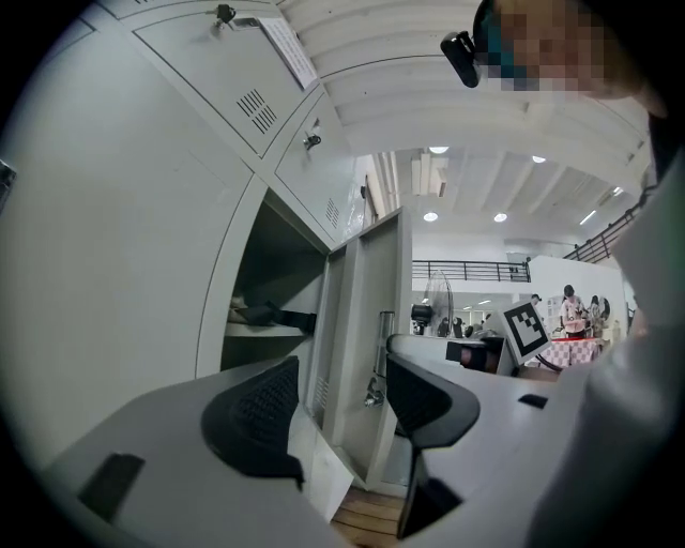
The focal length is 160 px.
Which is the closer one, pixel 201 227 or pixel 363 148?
pixel 201 227

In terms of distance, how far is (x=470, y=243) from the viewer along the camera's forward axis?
502.8 centimetres

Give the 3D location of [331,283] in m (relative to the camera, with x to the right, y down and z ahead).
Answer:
(-0.028, 0.021, 0.398)

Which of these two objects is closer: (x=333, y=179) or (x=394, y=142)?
(x=333, y=179)

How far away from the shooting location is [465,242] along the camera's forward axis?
16.853ft

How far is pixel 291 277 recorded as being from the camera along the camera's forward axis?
0.462 metres

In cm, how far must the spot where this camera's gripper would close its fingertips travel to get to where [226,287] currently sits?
16.1

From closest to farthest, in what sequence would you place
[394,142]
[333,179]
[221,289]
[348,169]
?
1. [221,289]
2. [333,179]
3. [348,169]
4. [394,142]

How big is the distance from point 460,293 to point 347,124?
575.8 cm

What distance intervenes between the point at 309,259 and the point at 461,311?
6300 mm

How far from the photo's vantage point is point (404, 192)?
14.734ft

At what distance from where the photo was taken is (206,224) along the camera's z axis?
140mm

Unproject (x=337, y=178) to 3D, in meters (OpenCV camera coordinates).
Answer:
(-0.014, -0.294, 0.449)

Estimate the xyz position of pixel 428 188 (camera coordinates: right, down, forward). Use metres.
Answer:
(2.573, -2.571, 4.175)

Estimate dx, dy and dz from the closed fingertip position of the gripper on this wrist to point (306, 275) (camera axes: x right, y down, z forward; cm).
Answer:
(-10.8, -5.1, 33.6)

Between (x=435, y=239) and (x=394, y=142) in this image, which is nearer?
(x=394, y=142)

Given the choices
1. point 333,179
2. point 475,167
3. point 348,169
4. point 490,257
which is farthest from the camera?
point 490,257

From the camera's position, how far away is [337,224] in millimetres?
461

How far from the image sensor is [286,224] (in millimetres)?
307

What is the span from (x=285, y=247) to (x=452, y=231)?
6564 millimetres

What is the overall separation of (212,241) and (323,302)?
0.911 ft

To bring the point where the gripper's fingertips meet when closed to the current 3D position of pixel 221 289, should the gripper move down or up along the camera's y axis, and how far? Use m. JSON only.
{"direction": "up", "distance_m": 0.036}

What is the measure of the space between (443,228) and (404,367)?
6.592m

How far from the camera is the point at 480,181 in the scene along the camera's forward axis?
10.767ft

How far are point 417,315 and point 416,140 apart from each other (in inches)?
64.64

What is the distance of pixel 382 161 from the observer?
3391 mm

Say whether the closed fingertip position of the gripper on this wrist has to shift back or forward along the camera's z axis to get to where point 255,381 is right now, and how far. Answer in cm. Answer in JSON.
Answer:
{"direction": "back", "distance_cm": 5.6}
